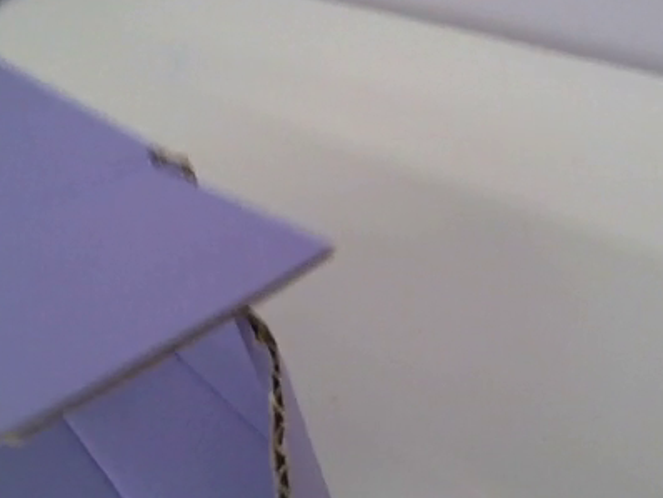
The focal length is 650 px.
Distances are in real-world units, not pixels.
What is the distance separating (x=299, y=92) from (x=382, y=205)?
0.14 m

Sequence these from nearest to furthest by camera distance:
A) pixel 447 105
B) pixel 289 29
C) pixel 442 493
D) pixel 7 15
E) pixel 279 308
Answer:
pixel 442 493 → pixel 279 308 → pixel 447 105 → pixel 289 29 → pixel 7 15

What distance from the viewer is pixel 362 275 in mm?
394

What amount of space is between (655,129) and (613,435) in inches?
9.17

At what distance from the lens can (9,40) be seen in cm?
64.0

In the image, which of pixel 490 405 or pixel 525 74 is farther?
pixel 525 74

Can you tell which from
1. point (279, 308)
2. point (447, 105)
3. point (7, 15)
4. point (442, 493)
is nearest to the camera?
point (442, 493)

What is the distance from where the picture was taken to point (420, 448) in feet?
1.04

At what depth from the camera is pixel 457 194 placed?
1.401ft

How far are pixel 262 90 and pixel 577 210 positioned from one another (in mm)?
264

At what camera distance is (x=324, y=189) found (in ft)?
1.47

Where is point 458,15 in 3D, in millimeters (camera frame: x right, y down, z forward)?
(106, -192, 548)

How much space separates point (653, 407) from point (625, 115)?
0.740ft

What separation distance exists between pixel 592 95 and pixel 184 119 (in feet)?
1.01

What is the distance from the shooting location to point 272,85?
1.749 feet

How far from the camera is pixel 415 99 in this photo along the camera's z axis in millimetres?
497

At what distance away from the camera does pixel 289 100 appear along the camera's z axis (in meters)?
0.52

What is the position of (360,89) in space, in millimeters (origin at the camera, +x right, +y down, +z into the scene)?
(23, -123, 514)

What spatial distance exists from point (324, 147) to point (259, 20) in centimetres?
19.0

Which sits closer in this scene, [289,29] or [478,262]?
[478,262]

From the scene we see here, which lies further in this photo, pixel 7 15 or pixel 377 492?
pixel 7 15

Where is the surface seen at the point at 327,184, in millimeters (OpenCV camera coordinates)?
(-3, -44, 450)

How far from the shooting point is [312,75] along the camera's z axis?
0.53 m
